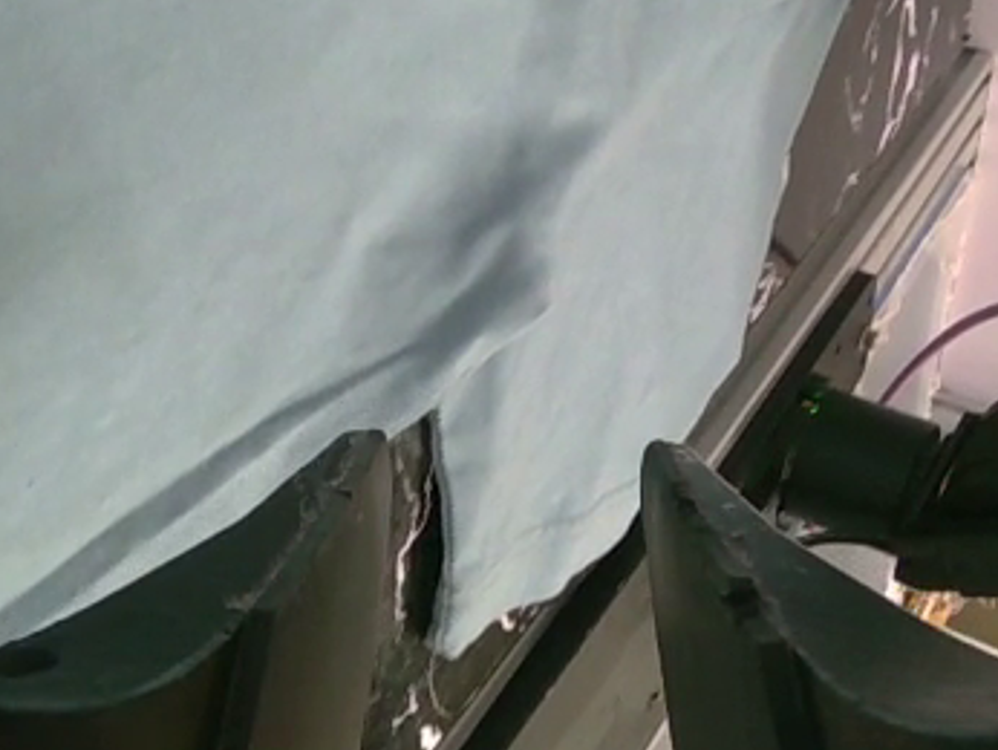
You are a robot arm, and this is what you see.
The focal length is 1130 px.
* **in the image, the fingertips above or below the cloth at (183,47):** Below
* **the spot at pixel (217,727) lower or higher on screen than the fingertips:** Lower
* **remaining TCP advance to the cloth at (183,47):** 7 centimetres
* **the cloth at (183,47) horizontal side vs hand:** Left
